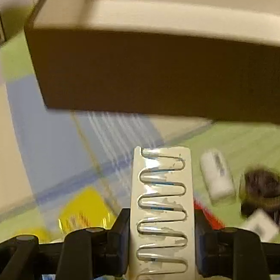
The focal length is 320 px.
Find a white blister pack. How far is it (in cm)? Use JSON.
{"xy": [162, 209], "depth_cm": 12.7}
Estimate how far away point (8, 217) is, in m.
0.281
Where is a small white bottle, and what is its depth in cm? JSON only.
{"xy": [217, 174], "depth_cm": 30.1}
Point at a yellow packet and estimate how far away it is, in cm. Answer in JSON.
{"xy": [82, 216], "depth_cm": 26.6}
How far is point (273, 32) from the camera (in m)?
0.467
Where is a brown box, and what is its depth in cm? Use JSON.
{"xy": [192, 77], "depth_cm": 30.5}
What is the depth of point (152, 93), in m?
0.327
